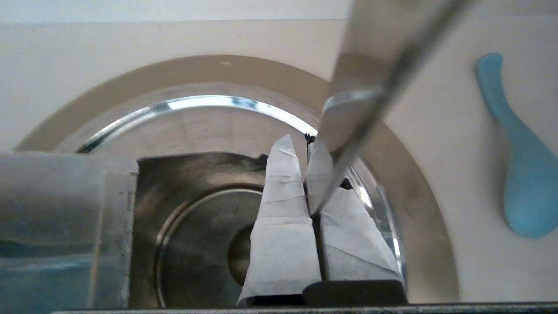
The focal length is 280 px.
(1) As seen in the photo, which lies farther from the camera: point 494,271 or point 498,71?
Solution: point 498,71
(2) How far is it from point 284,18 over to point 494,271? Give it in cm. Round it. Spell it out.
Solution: twenty-four centimetres
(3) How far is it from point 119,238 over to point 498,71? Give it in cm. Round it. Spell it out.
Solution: thirty-one centimetres
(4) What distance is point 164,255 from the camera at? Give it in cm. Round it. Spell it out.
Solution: eighteen centimetres
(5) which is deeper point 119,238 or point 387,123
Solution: point 387,123
